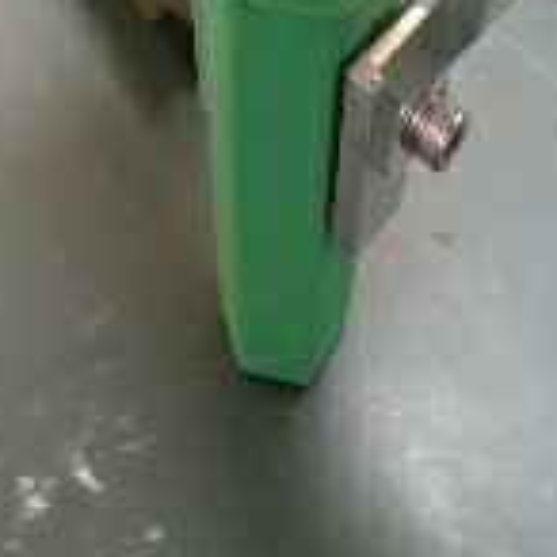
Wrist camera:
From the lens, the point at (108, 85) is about 0.231 metres away.
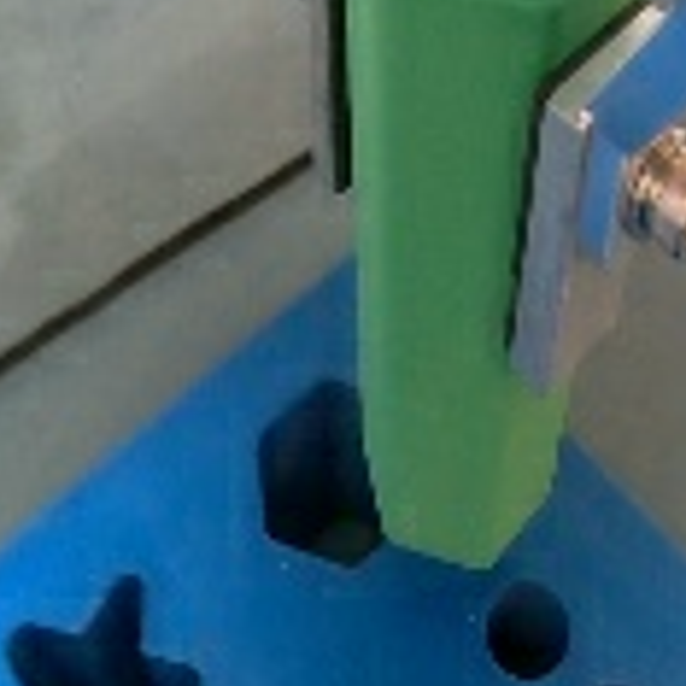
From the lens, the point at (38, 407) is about 0.305 metres away.
